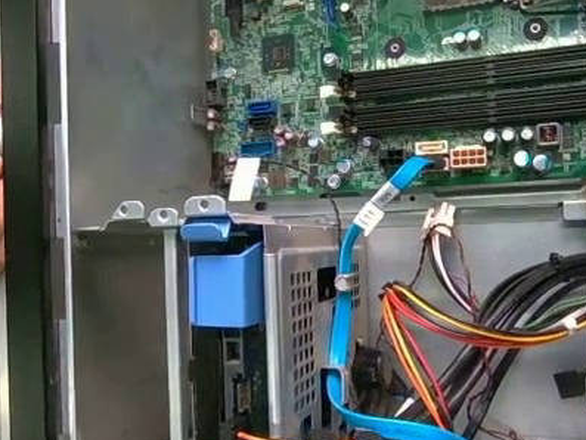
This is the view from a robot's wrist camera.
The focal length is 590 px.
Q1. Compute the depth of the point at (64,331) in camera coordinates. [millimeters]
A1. About 233 millimeters.

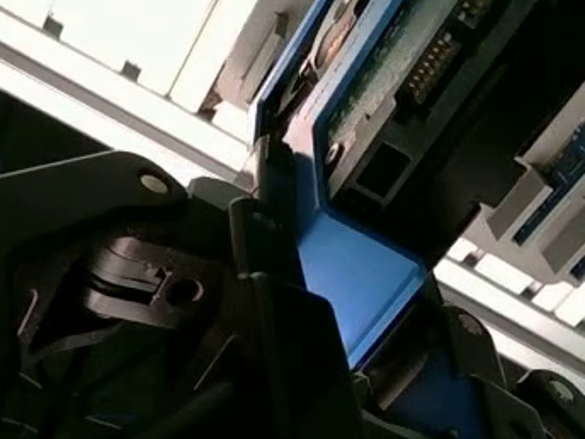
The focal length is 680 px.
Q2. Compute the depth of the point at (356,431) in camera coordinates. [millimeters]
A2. About 79 millimeters.

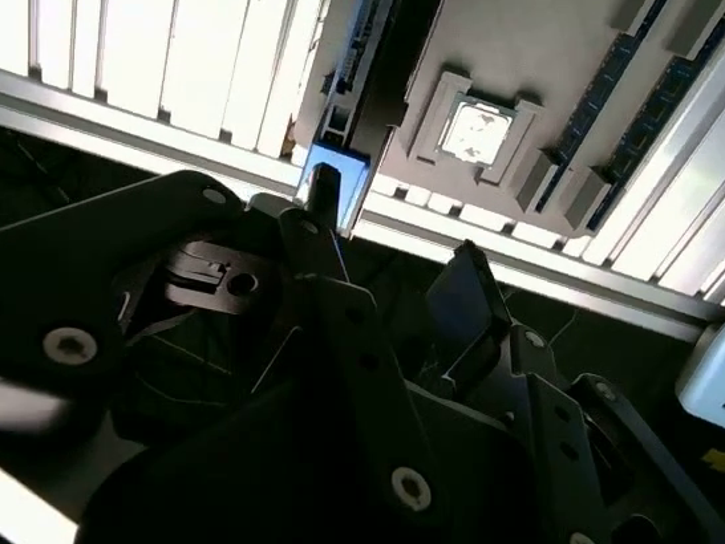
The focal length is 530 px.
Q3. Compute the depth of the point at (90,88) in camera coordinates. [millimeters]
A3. About 317 millimeters.

